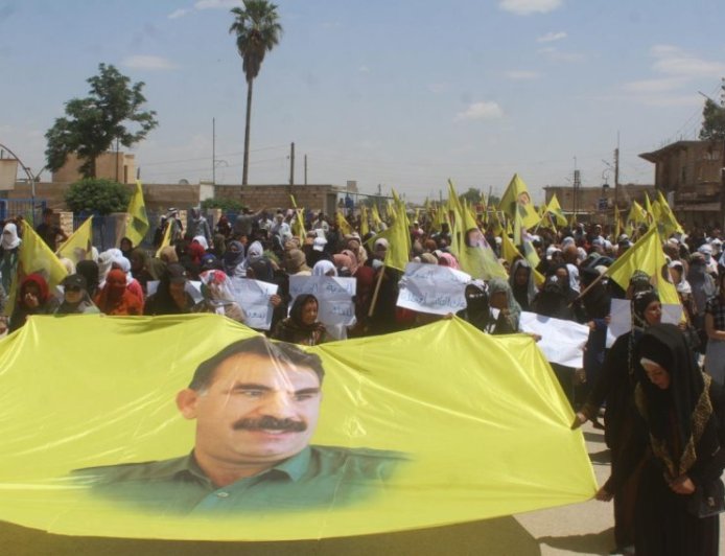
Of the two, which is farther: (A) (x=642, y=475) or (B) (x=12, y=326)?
(B) (x=12, y=326)

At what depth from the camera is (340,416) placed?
16.2ft

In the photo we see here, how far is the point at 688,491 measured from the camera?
13.3 feet

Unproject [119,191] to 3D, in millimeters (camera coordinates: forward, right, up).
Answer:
(30422, -8130, 2885)

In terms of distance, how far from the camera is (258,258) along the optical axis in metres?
10.1

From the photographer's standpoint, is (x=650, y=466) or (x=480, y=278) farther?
(x=480, y=278)

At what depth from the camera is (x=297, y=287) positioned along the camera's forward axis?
336 inches

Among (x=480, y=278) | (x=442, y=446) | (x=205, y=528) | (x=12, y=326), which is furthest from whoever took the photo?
(x=480, y=278)

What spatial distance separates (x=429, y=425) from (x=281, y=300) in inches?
141

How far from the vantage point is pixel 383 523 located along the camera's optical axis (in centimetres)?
400

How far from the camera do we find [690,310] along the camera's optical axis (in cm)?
1023

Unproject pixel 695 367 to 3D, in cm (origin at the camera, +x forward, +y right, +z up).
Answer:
(404, 148, -40)

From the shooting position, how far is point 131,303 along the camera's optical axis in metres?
7.79

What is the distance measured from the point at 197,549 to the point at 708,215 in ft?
153

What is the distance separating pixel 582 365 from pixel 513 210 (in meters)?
8.29

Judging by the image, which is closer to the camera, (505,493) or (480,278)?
(505,493)

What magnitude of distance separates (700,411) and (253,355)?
2393 mm

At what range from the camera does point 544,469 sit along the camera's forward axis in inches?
177

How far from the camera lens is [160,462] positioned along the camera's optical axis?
4578 millimetres

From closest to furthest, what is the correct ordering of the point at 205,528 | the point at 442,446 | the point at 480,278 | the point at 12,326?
the point at 205,528, the point at 442,446, the point at 12,326, the point at 480,278

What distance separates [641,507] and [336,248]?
945cm

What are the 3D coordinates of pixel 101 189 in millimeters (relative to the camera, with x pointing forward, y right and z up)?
(30062, -8622, 2920)

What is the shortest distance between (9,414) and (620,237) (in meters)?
16.8
